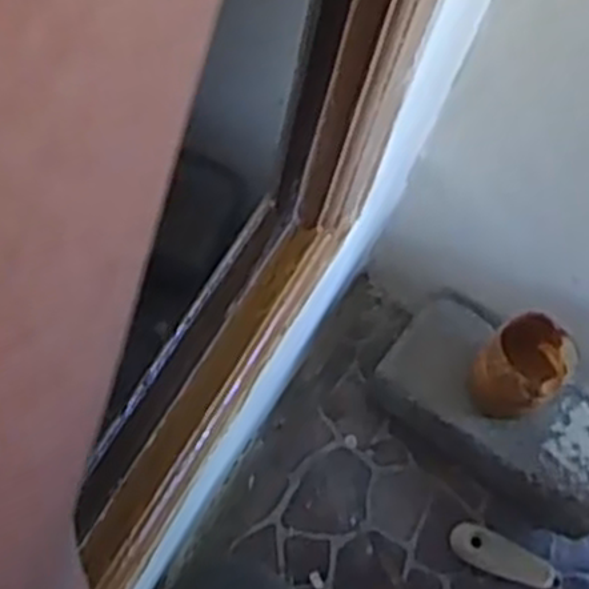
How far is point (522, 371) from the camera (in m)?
0.75
